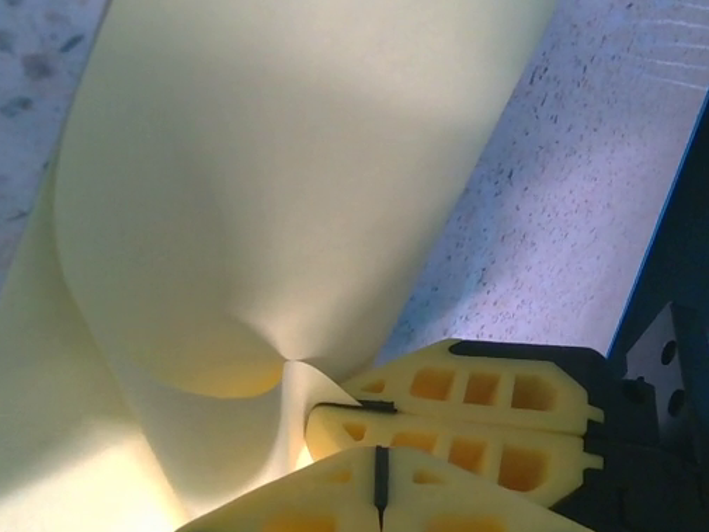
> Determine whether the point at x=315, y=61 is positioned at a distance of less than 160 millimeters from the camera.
yes
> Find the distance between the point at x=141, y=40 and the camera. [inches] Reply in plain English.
The distance between the lens and the point at x=141, y=40 is 2.8 inches.
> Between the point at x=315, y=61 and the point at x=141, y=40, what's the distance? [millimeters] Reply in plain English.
The 3D distance between the point at x=315, y=61 and the point at x=141, y=40 comes to 33 millimeters.
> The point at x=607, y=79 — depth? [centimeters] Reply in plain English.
From where the picture was taken, the point at x=607, y=79 is about 23.1 centimeters away.
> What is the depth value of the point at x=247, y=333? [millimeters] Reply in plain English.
In this image, the depth of the point at x=247, y=333 is roughly 110 millimeters.
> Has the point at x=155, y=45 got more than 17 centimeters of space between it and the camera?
no
